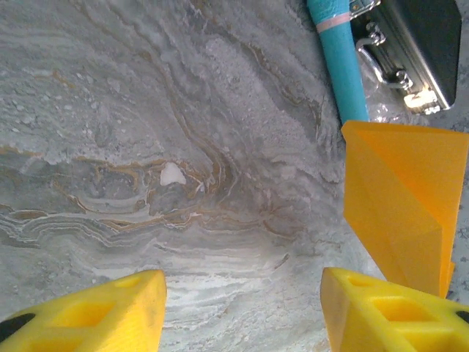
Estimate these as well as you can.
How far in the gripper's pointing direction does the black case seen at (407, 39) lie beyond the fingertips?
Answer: Approximately 34.6 cm
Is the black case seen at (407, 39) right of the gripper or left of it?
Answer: Right
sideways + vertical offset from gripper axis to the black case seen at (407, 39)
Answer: 21.7 cm right, then 7.2 cm up
